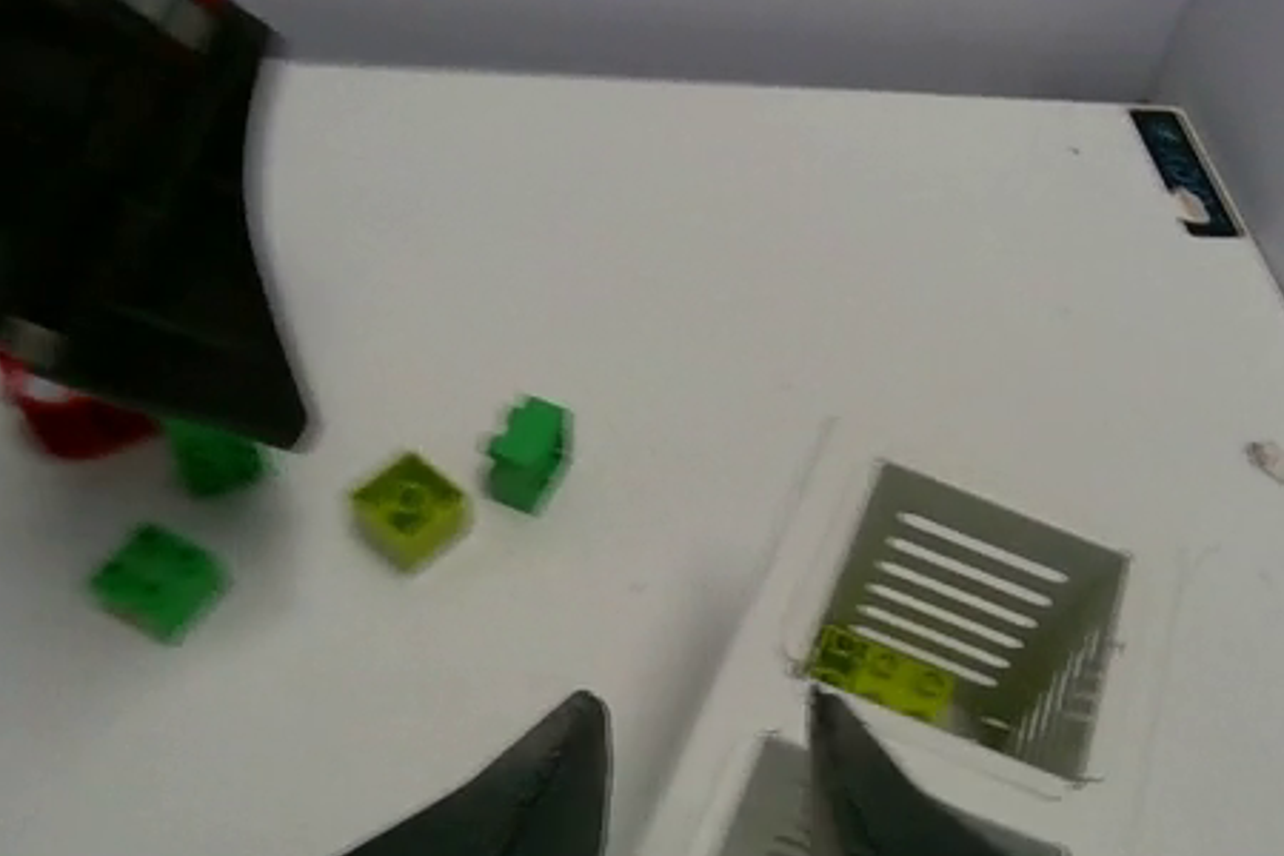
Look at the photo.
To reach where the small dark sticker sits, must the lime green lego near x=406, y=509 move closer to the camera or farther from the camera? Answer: farther
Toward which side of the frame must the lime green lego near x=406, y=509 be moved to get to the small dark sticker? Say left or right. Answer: right
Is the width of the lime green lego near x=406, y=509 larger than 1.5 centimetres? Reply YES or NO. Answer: YES
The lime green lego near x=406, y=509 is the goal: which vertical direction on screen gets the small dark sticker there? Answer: down
